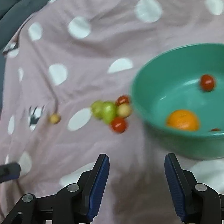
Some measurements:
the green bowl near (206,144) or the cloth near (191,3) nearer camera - the green bowl
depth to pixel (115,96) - 372 millimeters
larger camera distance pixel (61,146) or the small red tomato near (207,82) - pixel (61,146)
